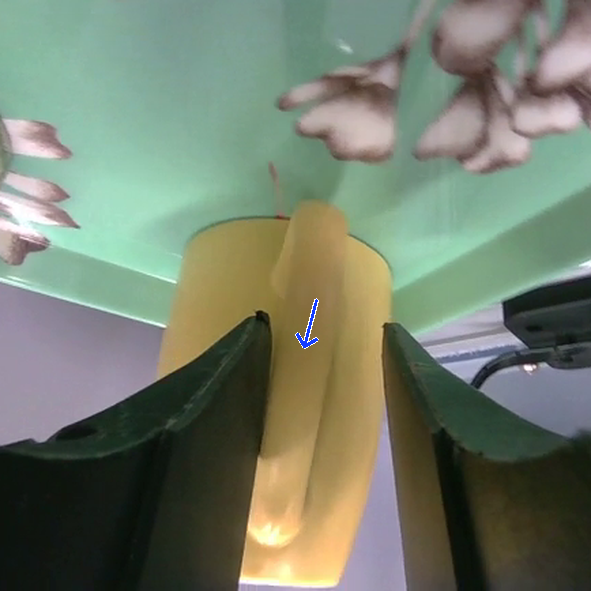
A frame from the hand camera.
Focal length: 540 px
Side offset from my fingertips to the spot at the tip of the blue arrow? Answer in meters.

0.005 meters left.

